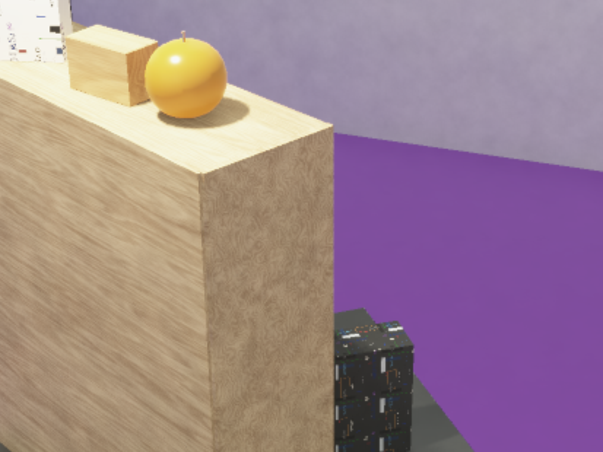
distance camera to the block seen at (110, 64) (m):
1.32
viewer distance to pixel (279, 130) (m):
1.27
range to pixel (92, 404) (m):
1.49
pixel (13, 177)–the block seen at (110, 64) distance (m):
0.22
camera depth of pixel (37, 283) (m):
1.50
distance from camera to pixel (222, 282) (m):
1.25
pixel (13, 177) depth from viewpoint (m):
1.46
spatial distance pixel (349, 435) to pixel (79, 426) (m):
0.35
